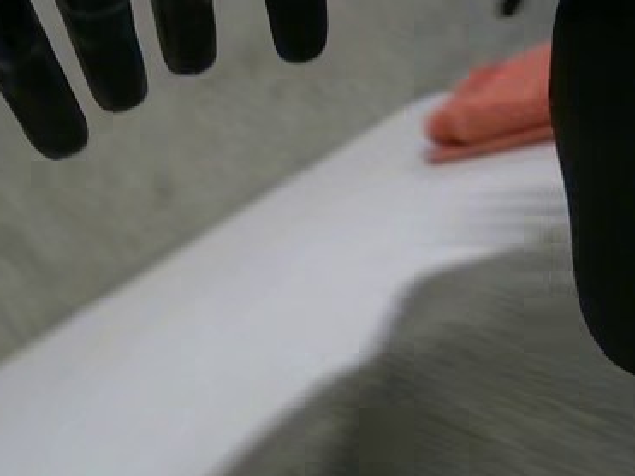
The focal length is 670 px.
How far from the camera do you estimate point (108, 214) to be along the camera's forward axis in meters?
0.736

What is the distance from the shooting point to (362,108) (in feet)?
3.150

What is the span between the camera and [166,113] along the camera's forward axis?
2.550 ft

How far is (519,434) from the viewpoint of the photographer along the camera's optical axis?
28.4 centimetres

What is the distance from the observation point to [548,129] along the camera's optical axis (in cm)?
59.0

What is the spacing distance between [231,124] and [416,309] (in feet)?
1.578

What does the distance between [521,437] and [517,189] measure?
0.285 m

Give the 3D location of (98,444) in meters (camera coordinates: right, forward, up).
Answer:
(-0.140, 0.419, -0.132)

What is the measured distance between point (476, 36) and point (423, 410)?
90.3cm

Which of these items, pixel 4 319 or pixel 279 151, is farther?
pixel 279 151

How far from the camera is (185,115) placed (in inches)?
31.14

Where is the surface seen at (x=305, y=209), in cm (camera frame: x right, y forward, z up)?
(-1.3, 71.8, 3.0)

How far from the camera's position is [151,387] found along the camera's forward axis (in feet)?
1.523

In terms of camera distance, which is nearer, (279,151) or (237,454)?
(237,454)

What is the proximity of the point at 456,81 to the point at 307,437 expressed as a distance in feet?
2.773

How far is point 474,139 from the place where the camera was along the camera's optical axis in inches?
24.71
